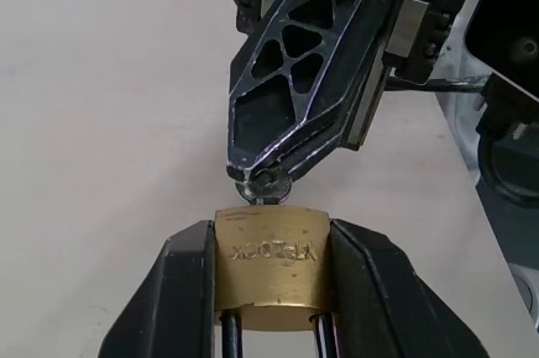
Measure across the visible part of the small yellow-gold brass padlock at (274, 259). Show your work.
True size ≈ 2.5 cm
Edges: (274, 205), (274, 330)
Apparent size = 330 - 205 = 125 px
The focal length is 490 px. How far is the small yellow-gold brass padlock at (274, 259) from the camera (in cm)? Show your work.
Distance = focal length * true size / apparent size = 490 * 2.5 / 125 = 9.8 cm
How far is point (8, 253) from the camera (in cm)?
24.5
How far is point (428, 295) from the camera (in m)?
0.072
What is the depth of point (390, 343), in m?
0.066
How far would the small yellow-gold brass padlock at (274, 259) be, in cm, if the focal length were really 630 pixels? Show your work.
Distance = focal length * true size / apparent size = 630 * 2.5 / 125 = 12.6 cm
